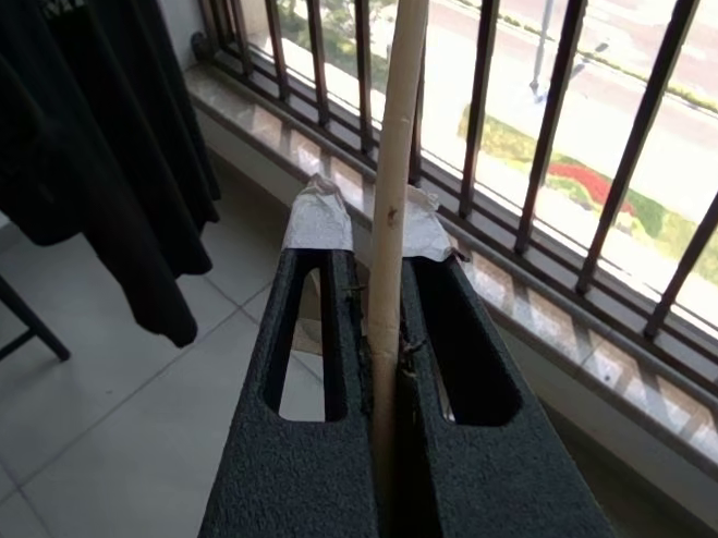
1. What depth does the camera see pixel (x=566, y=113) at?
Roughly 104.9 centimetres from the viewpoint.
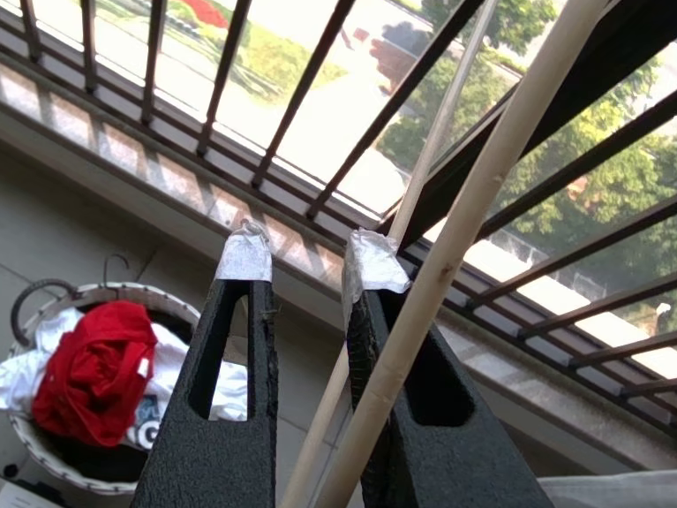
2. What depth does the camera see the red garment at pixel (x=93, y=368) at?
Roughly 80.3 centimetres from the viewpoint.
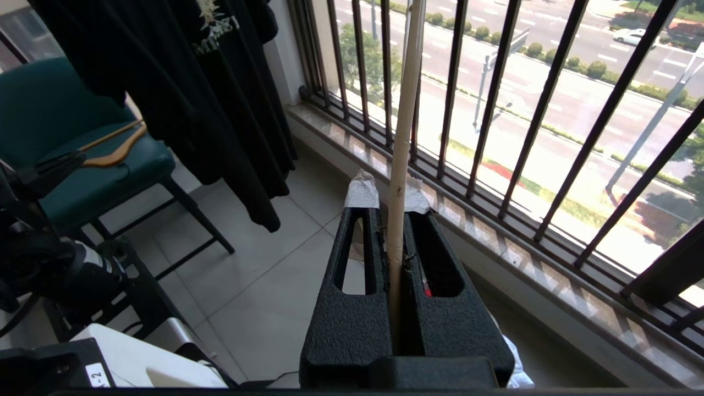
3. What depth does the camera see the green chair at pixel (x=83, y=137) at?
Roughly 119.4 centimetres from the viewpoint.
